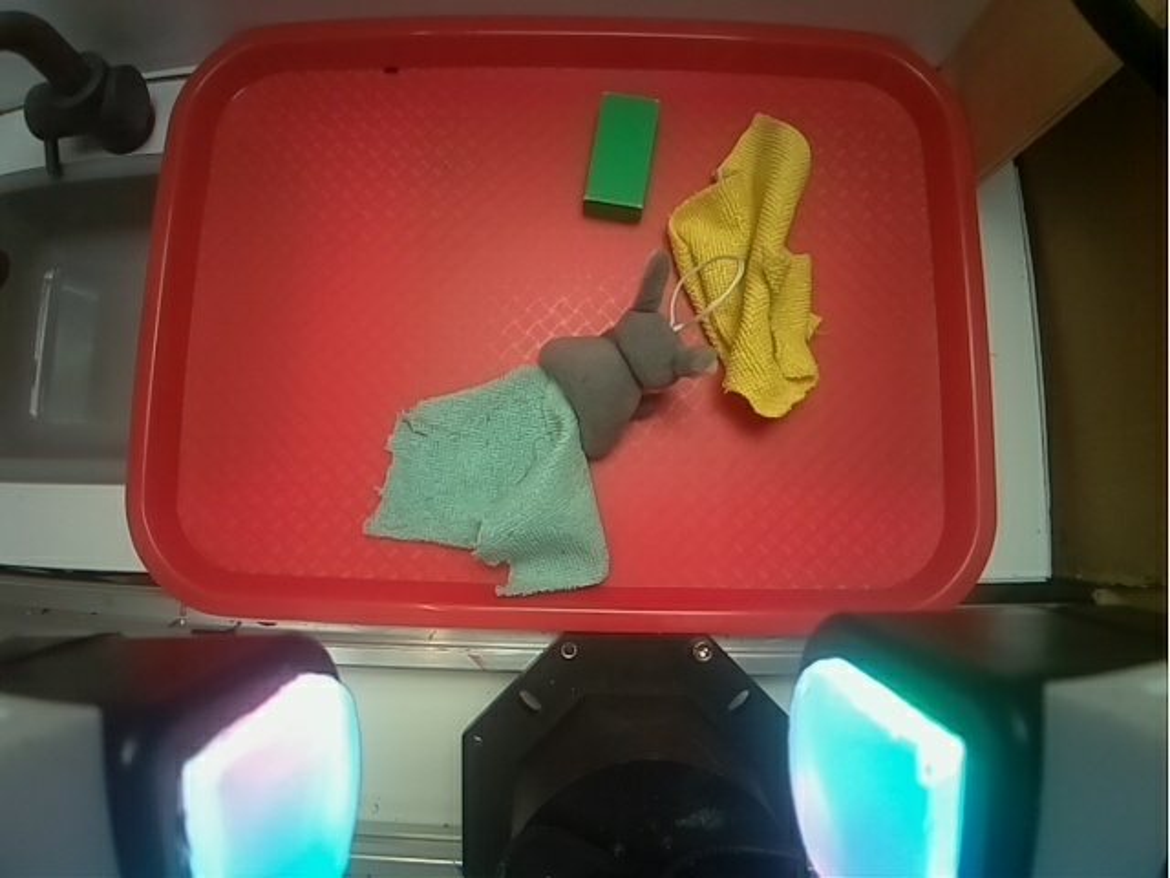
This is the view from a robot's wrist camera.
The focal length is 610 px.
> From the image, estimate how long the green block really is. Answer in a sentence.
It comes to about 6.3 cm.
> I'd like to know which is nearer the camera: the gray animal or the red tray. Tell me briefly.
Going with the gray animal.
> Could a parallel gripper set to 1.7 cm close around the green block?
No.
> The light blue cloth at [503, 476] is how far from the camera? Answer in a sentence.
It's about 28.4 cm away.
